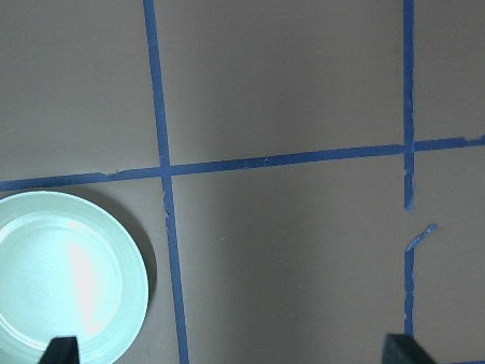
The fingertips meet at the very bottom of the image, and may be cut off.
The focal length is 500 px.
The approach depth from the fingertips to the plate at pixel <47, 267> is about 34.1cm.
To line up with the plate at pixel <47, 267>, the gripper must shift left.
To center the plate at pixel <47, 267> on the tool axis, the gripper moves 16.7cm left and 7.4cm down.
